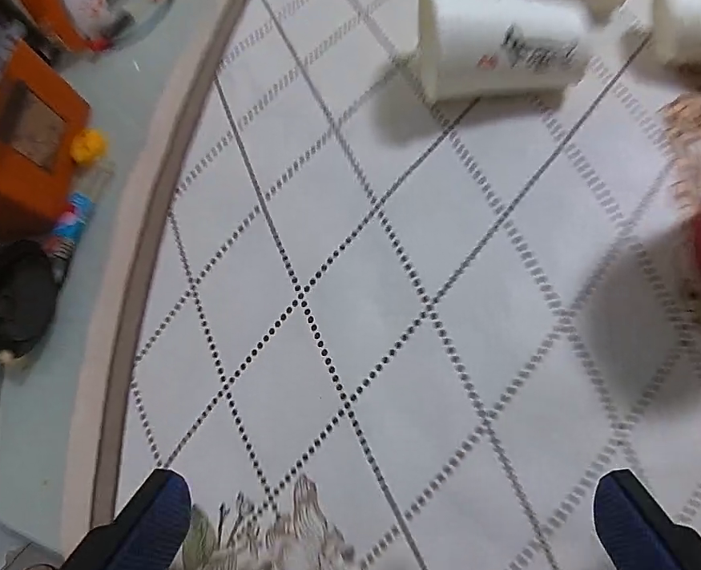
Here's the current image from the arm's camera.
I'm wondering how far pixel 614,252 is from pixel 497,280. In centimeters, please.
Measured point to point, pixel 497,280 and pixel 614,252 are 6.7 cm apart.
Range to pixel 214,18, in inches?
The estimated depth of pixel 214,18 from the camera is 14.1 in.
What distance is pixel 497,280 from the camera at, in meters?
The camera sees pixel 497,280 at a depth of 0.243 m.
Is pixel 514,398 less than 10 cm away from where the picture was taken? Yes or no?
No
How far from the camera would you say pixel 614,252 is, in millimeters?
The z-distance from the camera to pixel 614,252 is 234 mm.
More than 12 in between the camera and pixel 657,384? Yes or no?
No
